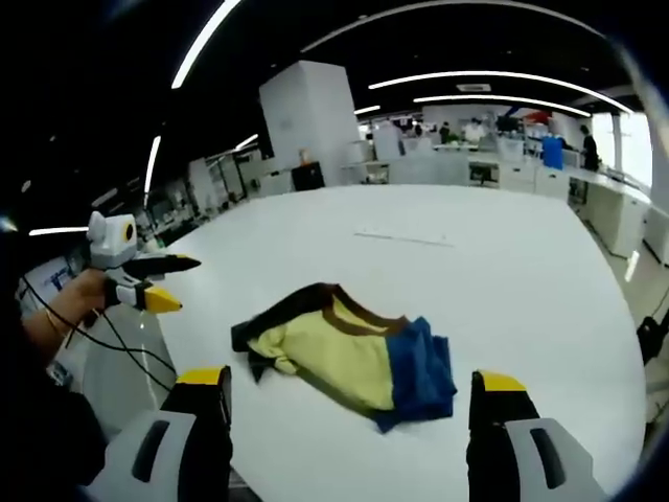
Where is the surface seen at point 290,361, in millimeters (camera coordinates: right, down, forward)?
(-77, 126, 280)

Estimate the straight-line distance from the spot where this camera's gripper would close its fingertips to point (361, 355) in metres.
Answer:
0.129

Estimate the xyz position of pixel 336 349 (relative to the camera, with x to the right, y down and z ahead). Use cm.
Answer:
(-1.2, 9.9, 26.0)

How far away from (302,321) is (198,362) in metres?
0.229

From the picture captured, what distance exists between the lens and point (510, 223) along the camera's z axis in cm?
50.9

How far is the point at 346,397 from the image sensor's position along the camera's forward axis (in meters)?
0.232

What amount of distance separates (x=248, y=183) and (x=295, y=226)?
4920 mm

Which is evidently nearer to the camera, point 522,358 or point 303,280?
point 522,358

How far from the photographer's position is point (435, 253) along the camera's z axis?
0.461 metres

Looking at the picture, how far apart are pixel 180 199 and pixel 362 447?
19.507ft

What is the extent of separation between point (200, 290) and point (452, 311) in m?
0.644

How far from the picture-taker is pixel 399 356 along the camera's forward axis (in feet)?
0.736

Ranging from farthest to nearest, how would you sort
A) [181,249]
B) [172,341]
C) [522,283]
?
1. [181,249]
2. [172,341]
3. [522,283]

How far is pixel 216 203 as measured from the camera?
4860 millimetres

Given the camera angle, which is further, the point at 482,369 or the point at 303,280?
the point at 303,280

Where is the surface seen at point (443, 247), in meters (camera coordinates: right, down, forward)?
(0.224, -0.050, 0.475)

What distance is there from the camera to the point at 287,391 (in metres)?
0.251

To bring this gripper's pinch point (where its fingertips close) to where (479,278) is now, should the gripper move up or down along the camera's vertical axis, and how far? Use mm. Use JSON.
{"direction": "up", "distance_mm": 38}

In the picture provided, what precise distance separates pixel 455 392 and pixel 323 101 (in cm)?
333.5

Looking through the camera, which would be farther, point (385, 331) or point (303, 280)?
point (303, 280)

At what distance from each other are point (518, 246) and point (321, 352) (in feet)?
1.605

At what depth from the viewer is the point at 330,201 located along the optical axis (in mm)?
1078

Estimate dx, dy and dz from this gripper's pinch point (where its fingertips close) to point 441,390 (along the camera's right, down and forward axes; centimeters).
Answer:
(8.9, 7.2, 6.5)

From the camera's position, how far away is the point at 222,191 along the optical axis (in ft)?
16.047

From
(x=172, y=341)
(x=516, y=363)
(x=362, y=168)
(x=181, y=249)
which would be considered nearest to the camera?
(x=516, y=363)

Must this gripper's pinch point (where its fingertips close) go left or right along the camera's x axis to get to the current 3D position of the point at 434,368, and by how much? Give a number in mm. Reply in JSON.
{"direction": "right", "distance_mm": 83}

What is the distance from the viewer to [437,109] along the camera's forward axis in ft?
15.295
